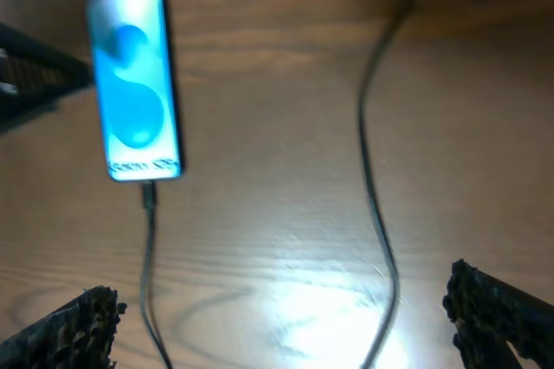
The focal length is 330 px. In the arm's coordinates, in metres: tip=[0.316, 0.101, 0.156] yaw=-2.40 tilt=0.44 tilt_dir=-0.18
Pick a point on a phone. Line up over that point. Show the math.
Phone: pixel (128, 25)
Where the gripper would land: (329, 212)
Error right in the image ≈ -0.162 m
Error up in the image ≈ 0.150 m
Image right, in the arm's axes = (cos(yaw), sin(yaw)) = (cos(-2.40), sin(-2.40)) = (-0.737, -0.675)
Image up, in the arm's axes = (-sin(yaw), cos(yaw)) = (0.675, -0.737)
Move = error right · image right + error up · image up = -0.162 · (-0.737, -0.675) + 0.150 · (0.675, -0.737) = (0.221, -0.001) m
New position = tip + move = (0.316, 0.101) + (0.221, -0.001) = (0.537, 0.100) m
Distance to move = √(0.221² + (-0.001)²) = 0.221 m
Already lined up (within 0.02 m)? 0.221 ≥ 0.02, so no
